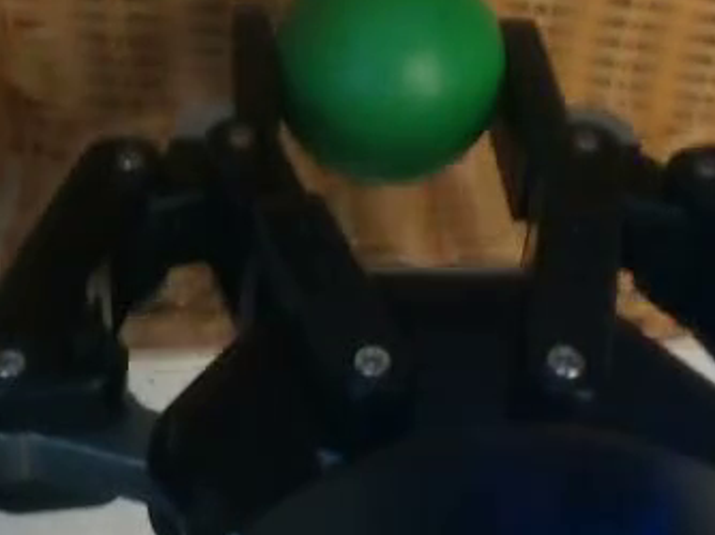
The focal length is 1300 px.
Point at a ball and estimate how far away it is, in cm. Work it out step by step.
Location: (392, 63)
Edges: (280, 71), (505, 59)
Apparent span = sqrt((505 - 280)^2 + (71 - 59)^2) = 225 px
Real span ≈ 3.5 cm
Distance from the camera = focal length * real span / apparent span = 1300 * 3.5 / 225 = 20.2 cm
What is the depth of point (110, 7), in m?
0.29
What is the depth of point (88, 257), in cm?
16.8
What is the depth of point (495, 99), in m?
0.21
